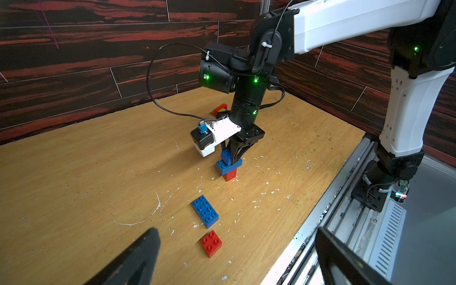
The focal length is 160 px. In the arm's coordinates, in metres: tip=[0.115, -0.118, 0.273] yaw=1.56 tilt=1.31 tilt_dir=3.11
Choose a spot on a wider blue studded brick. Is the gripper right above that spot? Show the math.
Wider blue studded brick: at (230, 168)
Going straight down, the gripper lands: below the picture
Gap right in the picture ≈ 0.010 m
Gap up in the picture ≈ 0.228 m
Picture right, in the arm's axes = (cos(yaw), sin(yaw)) = (cos(1.56), sin(1.56)) = (0.011, 1.000)
Picture up, in the arm's axes = (-sin(yaw), cos(yaw)) = (-1.000, 0.011)
Move = gap right × picture right + gap up × picture up = 0.010 × (0.011, 1.000) + 0.228 × (-1.000, 0.011) = (-0.228, 0.013) m
New position = tip + move = (0.115, -0.118) + (-0.228, 0.013) = (-0.113, -0.105) m
Length of the move = √((-0.228)² + 0.013²) = 0.228 m
Lined up (within 0.02 m)? 0.228 ≥ 0.02, so no
